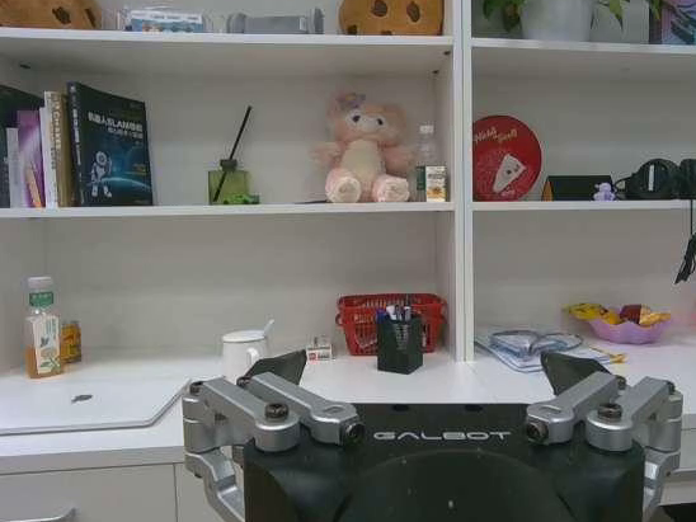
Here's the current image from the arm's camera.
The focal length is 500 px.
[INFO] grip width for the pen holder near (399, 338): 85 mm
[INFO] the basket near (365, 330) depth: 1096 mm
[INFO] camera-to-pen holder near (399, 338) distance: 977 mm
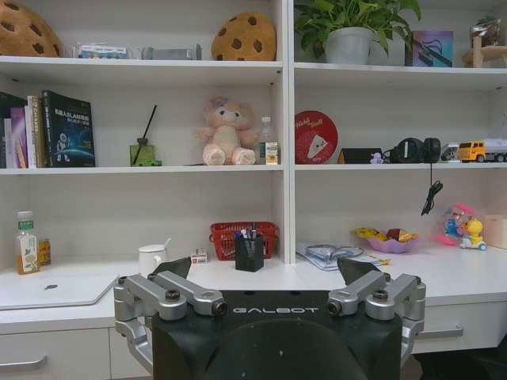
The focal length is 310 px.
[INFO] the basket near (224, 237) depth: 1075 mm
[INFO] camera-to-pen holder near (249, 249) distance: 977 mm
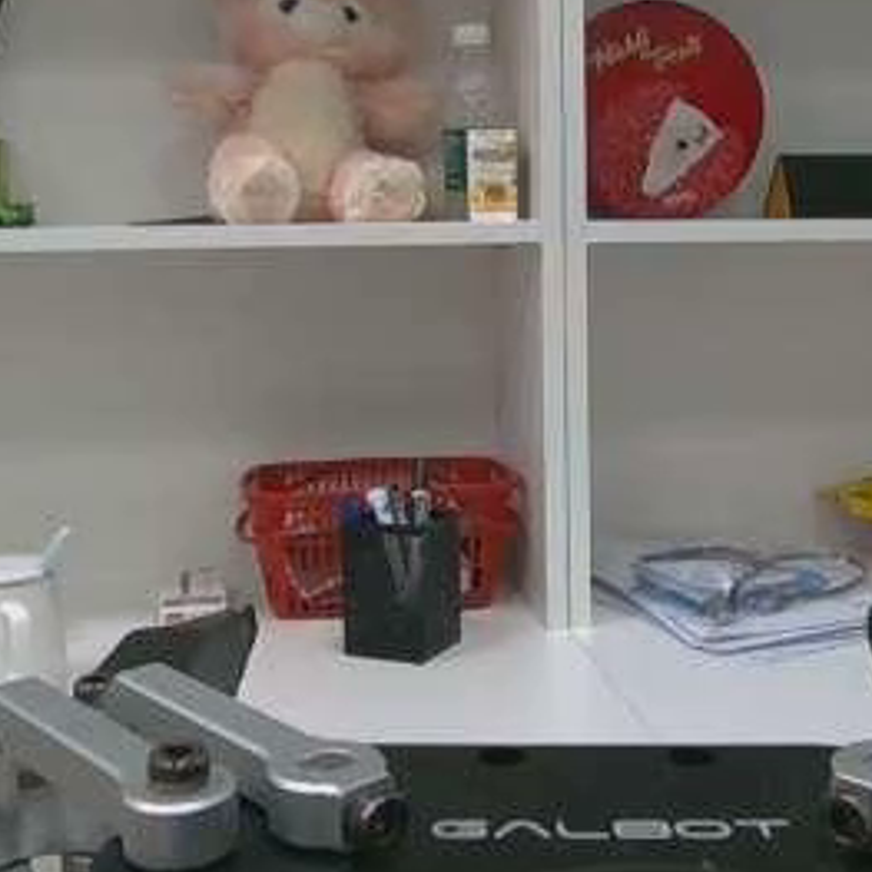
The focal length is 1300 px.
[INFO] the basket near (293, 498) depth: 1086 mm
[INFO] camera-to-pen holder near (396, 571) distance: 993 mm
